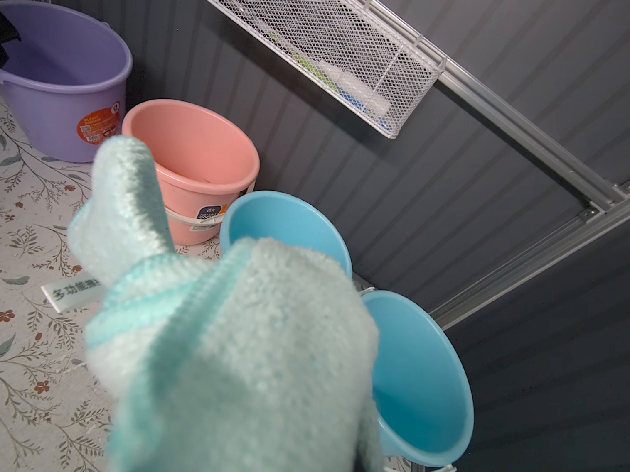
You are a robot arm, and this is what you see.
1. Estimate how far from the lens the spot at pixel (x=3, y=302) is. Use meters. A rough figure will do. Return JSON.
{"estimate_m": 0.37}
2. Let me know the depth of the cloth near (x=233, y=353). Use meters. A rough figure will do. Return JSON.
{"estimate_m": 0.05}
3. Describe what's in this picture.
A fuzzy light teal cloth is held up close to the camera, with purple, pink and blue buckets on a floral-patterned floor along a dark ribbed wall.
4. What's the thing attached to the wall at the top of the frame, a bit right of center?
It's a white wire mesh basket with a few items in it.
5. How far is the cloth near (x=233, y=353) from the spot at pixel (x=183, y=142)? Use meters. A rough figure will do. Return JSON.
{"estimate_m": 0.60}
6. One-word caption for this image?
Buckets
7. If I'm looking through this camera, how far away is the spot at pixel (x=249, y=199)? Use meters. A rough figure will do. Return JSON.
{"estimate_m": 0.45}
